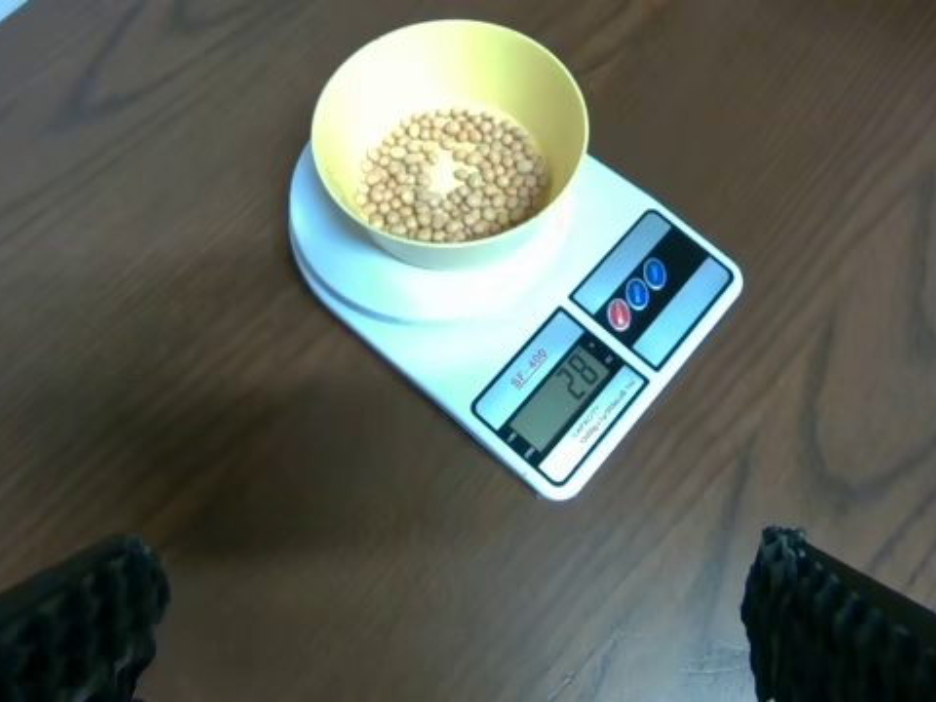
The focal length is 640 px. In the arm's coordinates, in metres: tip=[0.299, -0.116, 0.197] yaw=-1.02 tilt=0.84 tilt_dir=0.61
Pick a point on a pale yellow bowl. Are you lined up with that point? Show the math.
Pale yellow bowl: at (451, 61)
Spot straight below the gripper: (484, 597)
Error right in the image ≈ -0.014 m
Error up in the image ≈ 0.237 m
Image right, in the arm's axes = (cos(yaw), sin(yaw)) = (cos(-1.02), sin(-1.02)) = (0.523, -0.852)
Image up, in the arm's axes = (-sin(yaw), cos(yaw)) = (0.852, 0.523)
Move = error right × image right + error up × image up = -0.014 × (0.523, -0.852) + 0.237 × (0.852, 0.523) = (0.195, 0.136) m
Goal = tip + move = (0.299, -0.116) + (0.195, 0.136) = (0.494, 0.020) m
Length of the move = √(0.195² + 0.136²) = 0.238 m
Lined up (within 0.02 m)? 0.238 ≥ 0.02, so no
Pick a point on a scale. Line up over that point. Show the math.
Scale: at (543, 340)
Spot straight below the gripper: (484, 597)
Error right in the image ≈ 0.028 m
Error up in the image ≈ 0.113 m
Image right, in the arm's axes = (cos(yaw), sin(yaw)) = (cos(-1.02), sin(-1.02)) = (0.523, -0.852)
Image up, in the arm's axes = (-sin(yaw), cos(yaw)) = (0.852, 0.523)
Move = error right × image right + error up × image up = 0.028 × (0.523, -0.852) + 0.113 × (0.852, 0.523) = (0.111, 0.035) m
Goal = tip + move = (0.299, -0.116) + (0.111, 0.035) = (0.410, -0.081) m
Length of the move = √(0.111² + 0.035²) = 0.116 m
Lined up before moving (within 0.02 m)? 0.116 ≥ 0.02, so no
